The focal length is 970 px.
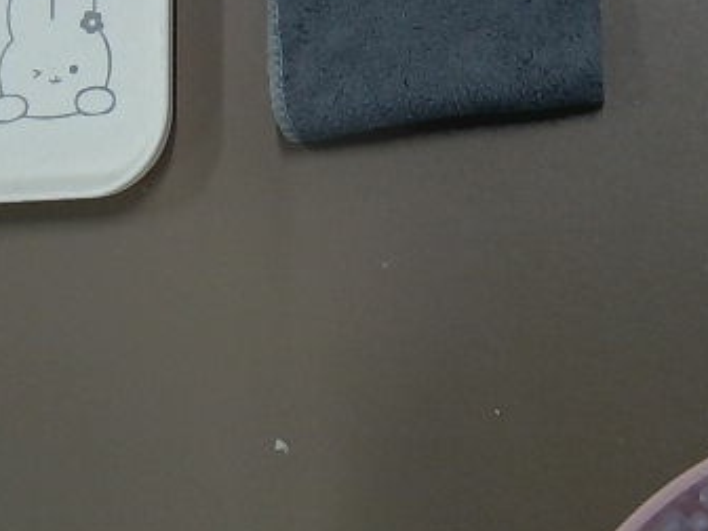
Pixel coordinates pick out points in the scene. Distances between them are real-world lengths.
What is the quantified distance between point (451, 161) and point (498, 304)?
0.185 ft

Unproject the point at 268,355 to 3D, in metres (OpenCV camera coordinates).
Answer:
(-0.033, 0.035, 0.378)

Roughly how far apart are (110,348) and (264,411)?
7.1cm

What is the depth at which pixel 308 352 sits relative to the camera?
0.373 metres

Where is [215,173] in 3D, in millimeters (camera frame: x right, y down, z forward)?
(-55, -36, 390)

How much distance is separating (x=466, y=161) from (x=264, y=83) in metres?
0.088

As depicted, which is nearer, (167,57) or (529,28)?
(529,28)

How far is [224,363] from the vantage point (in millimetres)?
383

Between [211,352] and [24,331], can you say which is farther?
[24,331]

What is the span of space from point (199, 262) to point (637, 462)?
0.183 metres

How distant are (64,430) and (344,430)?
11.9 centimetres

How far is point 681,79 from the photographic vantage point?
13.40 inches

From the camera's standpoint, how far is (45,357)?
1.334 feet

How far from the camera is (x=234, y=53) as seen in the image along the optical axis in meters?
0.392

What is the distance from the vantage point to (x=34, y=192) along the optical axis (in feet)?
1.336

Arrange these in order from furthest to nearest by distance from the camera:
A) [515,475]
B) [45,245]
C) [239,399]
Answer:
[45,245] > [239,399] > [515,475]

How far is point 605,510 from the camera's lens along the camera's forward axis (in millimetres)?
337

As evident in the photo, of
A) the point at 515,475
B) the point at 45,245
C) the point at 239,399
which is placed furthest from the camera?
the point at 45,245

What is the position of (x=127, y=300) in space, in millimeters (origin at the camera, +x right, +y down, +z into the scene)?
(-91, 14, 397)

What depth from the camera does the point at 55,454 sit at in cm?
40.2

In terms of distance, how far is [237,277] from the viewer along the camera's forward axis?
384 millimetres

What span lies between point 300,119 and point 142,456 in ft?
0.483

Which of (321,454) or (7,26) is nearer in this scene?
(321,454)
